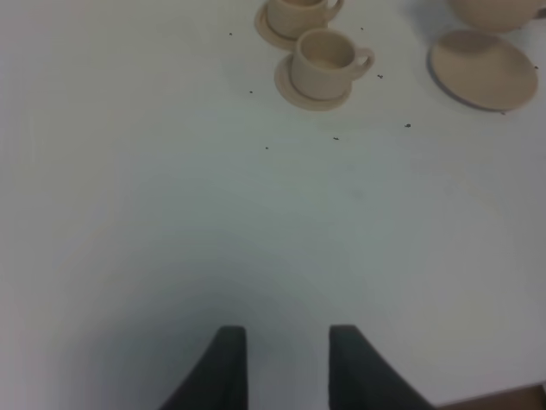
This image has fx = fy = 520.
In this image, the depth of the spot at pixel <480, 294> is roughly 37.6 cm.
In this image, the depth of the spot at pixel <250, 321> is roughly 34.6 cm.
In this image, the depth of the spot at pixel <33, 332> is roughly 32.7 cm.
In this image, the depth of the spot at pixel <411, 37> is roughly 51.0 cm.
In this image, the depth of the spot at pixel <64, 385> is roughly 31.4 cm.
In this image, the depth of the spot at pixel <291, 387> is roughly 32.8 cm.
